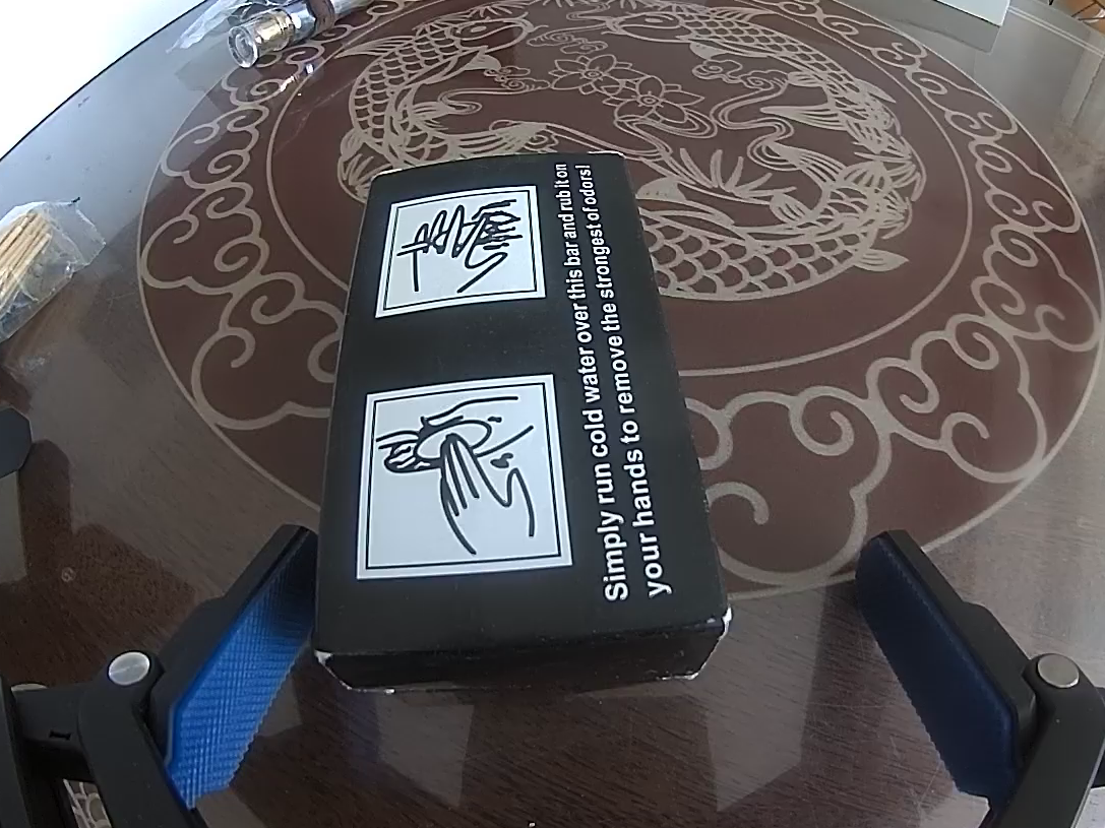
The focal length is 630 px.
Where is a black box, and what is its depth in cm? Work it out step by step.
Pixel: (518, 409)
Opposite edges: (330, 421), (687, 419)
Size in the image = √((687 − 330)² + (421 − 419)²) = 357 px
Physical size ≈ 5.6 cm
Depth = focal length × physical size ÷ size in the image = 630 × 5.6 ÷ 357 = 9.9 cm
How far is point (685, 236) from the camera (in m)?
0.17
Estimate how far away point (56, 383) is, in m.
0.14
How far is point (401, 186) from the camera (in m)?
0.13
